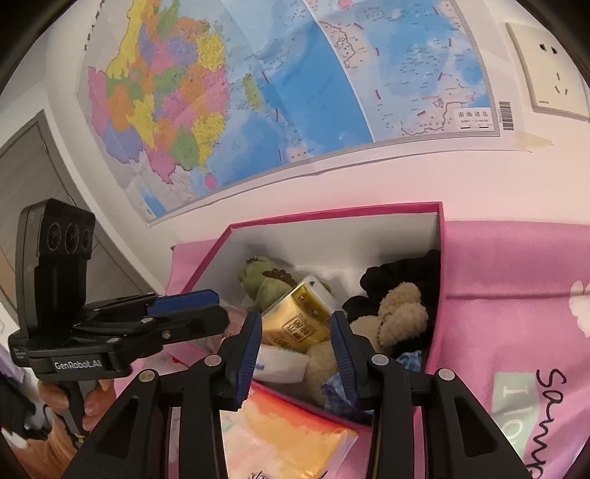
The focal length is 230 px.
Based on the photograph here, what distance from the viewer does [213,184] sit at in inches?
14.16

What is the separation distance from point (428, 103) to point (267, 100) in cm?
16.9

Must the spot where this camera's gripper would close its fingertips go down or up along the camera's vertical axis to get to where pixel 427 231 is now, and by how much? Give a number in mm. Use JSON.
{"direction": "up", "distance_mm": 62}

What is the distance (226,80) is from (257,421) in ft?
1.168

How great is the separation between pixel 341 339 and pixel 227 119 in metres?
0.289

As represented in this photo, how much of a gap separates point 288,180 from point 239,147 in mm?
83

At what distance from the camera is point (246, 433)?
0.140 metres

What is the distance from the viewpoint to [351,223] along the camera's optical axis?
0.744 feet

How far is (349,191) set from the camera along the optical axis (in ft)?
0.849

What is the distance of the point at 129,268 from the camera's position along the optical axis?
3.951 feet

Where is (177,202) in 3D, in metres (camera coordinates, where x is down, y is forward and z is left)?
(-0.129, 0.464, 0.273)

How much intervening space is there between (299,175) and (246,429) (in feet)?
0.917

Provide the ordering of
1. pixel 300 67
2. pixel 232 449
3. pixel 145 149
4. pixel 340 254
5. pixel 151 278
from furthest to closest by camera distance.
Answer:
pixel 151 278 → pixel 145 149 → pixel 340 254 → pixel 300 67 → pixel 232 449

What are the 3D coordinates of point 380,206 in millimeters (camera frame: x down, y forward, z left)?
(-48, 195, -77)

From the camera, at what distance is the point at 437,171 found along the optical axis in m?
0.186

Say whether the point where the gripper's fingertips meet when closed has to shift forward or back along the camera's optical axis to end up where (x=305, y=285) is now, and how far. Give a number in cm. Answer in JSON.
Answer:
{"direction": "forward", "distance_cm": 5.9}

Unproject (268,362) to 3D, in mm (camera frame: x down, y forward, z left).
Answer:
(75, 152, 20)

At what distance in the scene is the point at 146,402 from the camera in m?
0.048

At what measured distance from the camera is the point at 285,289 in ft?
0.742

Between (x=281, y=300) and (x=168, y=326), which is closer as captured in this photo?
(x=168, y=326)

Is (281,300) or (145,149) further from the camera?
(145,149)

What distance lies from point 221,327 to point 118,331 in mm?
62

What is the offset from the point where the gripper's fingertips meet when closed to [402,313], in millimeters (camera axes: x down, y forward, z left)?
(0, 6, -69)

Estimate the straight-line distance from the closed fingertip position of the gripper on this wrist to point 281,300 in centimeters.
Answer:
6.6

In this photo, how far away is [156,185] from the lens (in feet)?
1.500

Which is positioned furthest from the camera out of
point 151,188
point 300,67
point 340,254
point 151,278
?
point 151,278
